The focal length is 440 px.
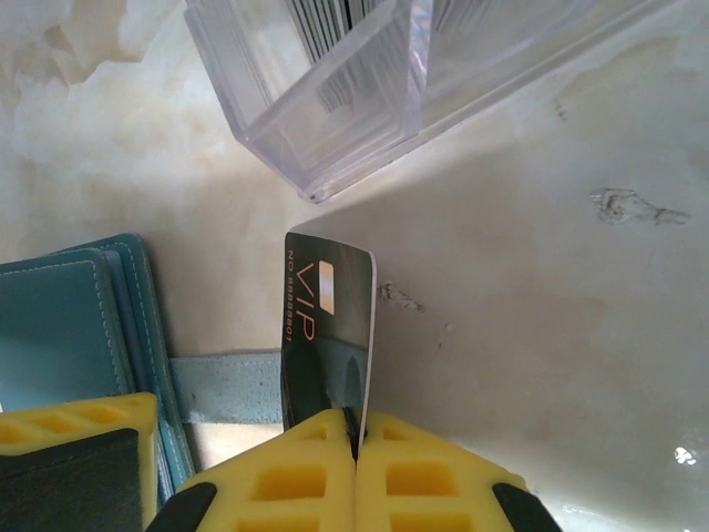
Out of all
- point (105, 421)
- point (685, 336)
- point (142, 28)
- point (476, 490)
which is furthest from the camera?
point (142, 28)

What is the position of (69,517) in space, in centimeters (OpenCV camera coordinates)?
(-5.4, 4.7, 8.2)

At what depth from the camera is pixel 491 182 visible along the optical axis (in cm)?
9.5

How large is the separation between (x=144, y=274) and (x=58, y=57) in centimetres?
8.3

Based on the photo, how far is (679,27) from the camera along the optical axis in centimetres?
7.8

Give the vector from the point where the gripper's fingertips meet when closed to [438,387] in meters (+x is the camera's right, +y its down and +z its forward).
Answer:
(0.020, -0.007, 0.013)

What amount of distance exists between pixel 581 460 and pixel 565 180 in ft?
0.200

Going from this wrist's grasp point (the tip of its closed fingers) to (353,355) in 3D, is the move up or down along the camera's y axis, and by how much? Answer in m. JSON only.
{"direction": "up", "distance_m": 0.018}

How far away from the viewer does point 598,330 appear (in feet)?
0.295

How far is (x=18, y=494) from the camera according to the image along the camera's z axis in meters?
0.072

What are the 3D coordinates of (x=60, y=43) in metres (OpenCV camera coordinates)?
(-0.098, -0.076, 0.144)

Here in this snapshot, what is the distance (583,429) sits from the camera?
0.094 meters

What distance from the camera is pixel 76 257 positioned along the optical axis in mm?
130

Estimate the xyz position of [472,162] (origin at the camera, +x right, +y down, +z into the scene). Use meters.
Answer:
(0.026, -0.024, 0.096)

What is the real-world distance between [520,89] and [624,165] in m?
0.026

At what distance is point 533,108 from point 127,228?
0.412ft

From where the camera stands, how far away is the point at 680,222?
0.268 feet

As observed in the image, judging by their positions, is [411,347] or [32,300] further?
[32,300]

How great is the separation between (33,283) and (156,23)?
0.294 feet

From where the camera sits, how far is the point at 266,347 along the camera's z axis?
0.126 m

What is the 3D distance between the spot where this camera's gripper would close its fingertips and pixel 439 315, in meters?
0.033

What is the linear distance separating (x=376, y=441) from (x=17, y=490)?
0.060 m

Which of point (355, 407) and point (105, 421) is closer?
point (355, 407)

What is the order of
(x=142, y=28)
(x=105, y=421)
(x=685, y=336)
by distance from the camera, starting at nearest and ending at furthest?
(x=685, y=336), (x=105, y=421), (x=142, y=28)

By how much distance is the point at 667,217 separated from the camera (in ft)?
0.270

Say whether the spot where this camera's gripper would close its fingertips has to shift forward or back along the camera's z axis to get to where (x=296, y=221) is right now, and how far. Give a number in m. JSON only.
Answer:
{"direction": "forward", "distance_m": 0.023}

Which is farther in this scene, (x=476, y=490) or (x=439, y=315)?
(x=439, y=315)
